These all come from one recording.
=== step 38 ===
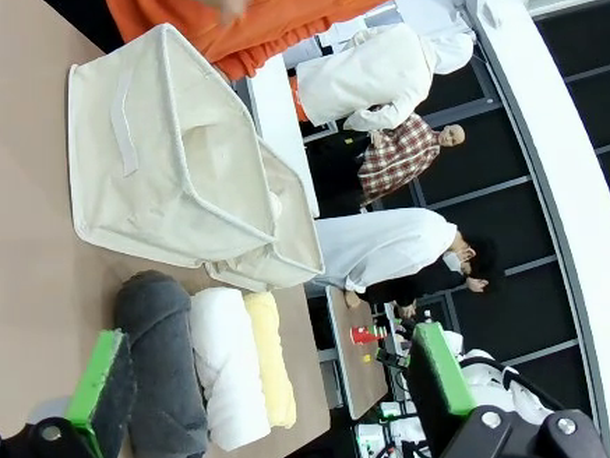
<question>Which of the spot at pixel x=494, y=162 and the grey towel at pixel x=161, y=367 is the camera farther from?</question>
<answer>spot at pixel x=494, y=162</answer>
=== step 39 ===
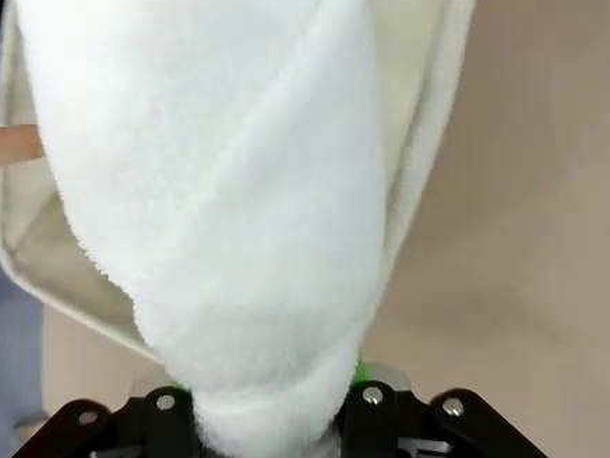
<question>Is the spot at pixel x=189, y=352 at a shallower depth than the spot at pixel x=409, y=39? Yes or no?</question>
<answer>Yes</answer>
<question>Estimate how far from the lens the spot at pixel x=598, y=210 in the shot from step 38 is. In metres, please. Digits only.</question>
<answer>3.76</answer>
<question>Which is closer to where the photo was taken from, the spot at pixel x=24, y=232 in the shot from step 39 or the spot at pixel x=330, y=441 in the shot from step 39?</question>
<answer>spot at pixel x=330, y=441 in the shot from step 39</answer>
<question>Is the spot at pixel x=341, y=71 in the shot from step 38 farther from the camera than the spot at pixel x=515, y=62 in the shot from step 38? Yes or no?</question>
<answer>No</answer>
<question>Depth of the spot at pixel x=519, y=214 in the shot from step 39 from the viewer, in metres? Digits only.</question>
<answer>0.31</answer>
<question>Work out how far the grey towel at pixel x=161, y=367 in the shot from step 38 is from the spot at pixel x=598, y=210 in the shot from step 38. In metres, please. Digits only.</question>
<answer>4.20</answer>
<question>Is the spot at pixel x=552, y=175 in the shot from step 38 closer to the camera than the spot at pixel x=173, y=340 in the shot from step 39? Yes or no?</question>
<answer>No</answer>
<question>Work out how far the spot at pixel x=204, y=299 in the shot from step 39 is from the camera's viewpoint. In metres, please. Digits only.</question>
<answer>0.09</answer>
